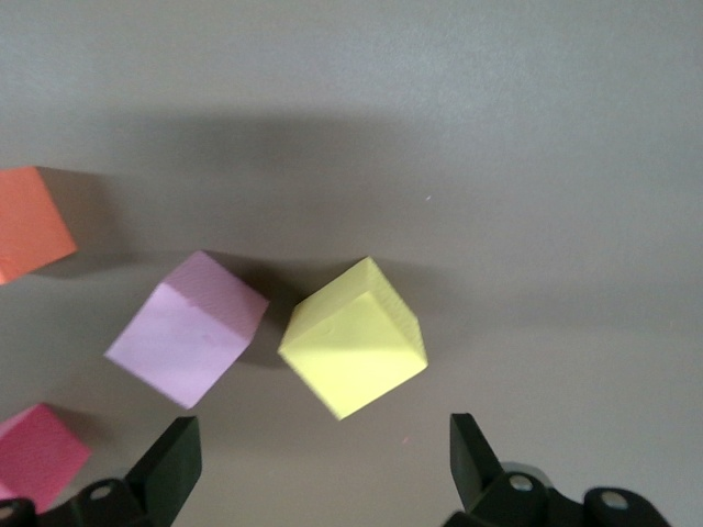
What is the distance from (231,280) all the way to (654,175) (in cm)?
27.2

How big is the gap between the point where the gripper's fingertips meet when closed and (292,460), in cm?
20.7

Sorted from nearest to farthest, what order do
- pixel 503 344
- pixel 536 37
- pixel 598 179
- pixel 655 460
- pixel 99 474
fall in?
pixel 536 37, pixel 598 179, pixel 503 344, pixel 655 460, pixel 99 474

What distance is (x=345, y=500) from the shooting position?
1.164 ft

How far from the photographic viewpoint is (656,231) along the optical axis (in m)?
0.267

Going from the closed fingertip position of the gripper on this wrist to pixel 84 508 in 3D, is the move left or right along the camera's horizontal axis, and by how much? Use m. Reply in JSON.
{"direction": "left", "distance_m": 0.051}

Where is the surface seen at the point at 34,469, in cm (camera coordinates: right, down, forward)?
(-23.4, 14.9, 30.8)

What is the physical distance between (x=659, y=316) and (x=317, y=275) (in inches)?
9.23

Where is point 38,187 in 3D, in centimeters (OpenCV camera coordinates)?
(-20.1, -5.0, 26.9)

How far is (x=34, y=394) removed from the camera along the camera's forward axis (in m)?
0.328

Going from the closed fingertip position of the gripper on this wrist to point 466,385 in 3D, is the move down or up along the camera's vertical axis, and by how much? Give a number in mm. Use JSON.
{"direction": "down", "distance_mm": 29}

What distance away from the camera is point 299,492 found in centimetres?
35.4

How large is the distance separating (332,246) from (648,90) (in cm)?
20.6

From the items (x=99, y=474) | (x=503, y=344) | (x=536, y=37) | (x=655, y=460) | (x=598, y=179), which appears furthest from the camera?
(x=99, y=474)

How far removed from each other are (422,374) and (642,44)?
0.242m

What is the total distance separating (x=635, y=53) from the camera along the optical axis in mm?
234

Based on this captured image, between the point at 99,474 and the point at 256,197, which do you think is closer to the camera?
the point at 256,197

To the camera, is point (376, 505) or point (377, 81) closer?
point (377, 81)

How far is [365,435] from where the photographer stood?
13.03 inches

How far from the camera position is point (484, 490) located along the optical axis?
11.1cm

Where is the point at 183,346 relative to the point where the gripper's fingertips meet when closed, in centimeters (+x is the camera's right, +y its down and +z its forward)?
(-8.7, -1.3, 8.0)

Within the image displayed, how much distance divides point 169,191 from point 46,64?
9.7 centimetres

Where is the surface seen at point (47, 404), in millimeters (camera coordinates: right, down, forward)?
(-241, 110, 332)

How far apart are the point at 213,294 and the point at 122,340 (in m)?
0.057

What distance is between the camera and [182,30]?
0.781 feet

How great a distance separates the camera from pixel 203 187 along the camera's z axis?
26.9cm
